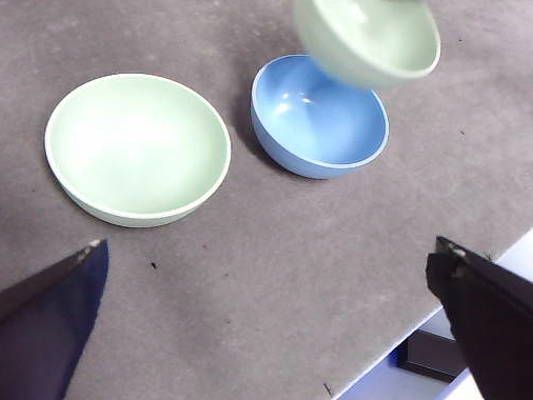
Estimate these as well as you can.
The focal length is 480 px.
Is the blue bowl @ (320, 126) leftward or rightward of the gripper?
Right.
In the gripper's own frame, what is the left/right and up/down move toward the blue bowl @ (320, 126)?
Right: 5.2 cm; down: 7.2 cm.
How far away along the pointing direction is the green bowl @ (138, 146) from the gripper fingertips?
28.1 cm.
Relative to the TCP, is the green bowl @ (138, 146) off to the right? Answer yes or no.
No.
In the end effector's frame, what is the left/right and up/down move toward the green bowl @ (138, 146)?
Left: 11.6 cm; down: 6.5 cm.
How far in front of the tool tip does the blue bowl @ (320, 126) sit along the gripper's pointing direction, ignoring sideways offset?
36.4 cm.
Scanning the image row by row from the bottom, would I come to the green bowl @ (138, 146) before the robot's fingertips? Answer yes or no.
No.
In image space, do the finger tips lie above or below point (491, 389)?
Above.
